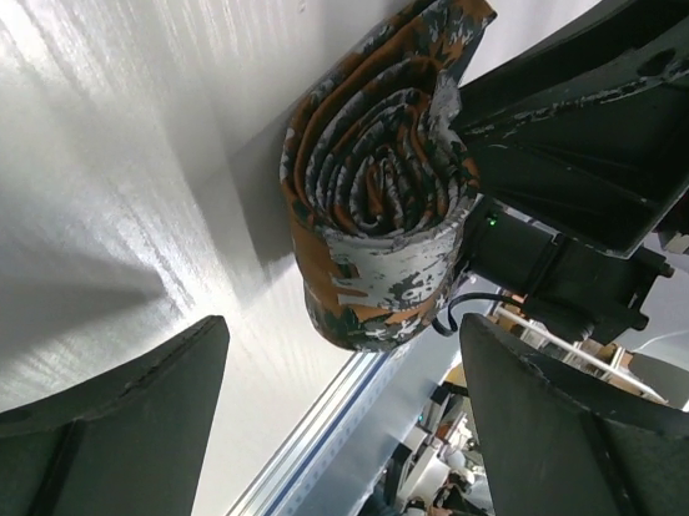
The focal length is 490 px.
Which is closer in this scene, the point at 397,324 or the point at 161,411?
the point at 161,411

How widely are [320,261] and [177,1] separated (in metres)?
0.071

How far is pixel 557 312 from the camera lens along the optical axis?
391 millimetres

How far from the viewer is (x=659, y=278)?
0.367 meters

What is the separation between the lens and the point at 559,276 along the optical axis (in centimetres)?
39.1

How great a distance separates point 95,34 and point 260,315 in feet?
0.409

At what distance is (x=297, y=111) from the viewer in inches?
5.92

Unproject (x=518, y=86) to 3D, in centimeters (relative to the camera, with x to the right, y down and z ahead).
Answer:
(6.0, -6.0, 17.0)

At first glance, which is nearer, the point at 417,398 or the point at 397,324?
the point at 397,324

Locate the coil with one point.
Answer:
(341, 340)

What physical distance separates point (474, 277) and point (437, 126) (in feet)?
1.093

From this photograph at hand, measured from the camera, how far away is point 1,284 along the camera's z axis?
9.8 centimetres

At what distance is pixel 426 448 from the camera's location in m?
1.027

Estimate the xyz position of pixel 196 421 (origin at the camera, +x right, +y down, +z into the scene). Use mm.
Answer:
(-37, 40, 120)

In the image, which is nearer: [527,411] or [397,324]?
[527,411]

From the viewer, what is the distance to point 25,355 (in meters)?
0.111

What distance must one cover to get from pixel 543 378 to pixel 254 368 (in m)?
0.147

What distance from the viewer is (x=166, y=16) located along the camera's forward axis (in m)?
0.100
